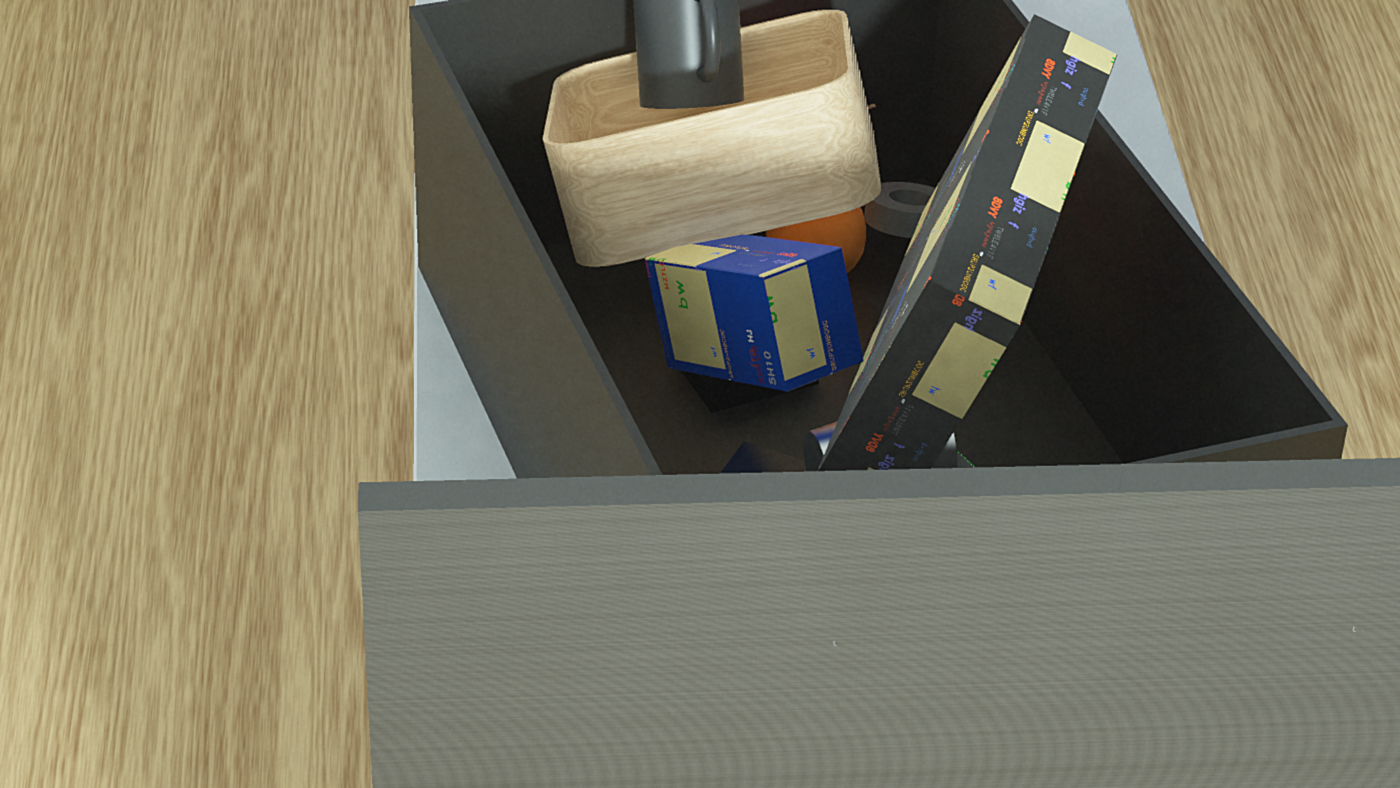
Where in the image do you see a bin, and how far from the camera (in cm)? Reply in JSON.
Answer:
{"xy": [716, 150], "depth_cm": 206.4}

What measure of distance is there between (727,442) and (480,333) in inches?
7.19

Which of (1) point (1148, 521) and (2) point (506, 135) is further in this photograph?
(2) point (506, 135)

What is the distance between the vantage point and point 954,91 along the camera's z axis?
7.690 feet

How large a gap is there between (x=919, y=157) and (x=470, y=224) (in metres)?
0.429

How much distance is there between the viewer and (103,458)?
10.581ft

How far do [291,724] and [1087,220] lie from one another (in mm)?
1087

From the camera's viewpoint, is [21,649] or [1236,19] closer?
[21,649]

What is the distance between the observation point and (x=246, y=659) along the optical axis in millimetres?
3002

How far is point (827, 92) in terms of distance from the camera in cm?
205.2

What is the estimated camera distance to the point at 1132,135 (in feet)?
8.181

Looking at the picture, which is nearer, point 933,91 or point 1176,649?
point 1176,649

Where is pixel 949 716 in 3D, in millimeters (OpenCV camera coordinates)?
(118, 153, 1529)

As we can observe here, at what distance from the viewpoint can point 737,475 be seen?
1452 mm

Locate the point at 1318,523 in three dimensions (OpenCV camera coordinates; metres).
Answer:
(0.282, 0.059, 1.469)

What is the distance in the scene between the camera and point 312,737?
292.4 cm

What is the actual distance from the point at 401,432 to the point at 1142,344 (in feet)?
4.283

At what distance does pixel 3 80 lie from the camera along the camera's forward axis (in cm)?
375.9
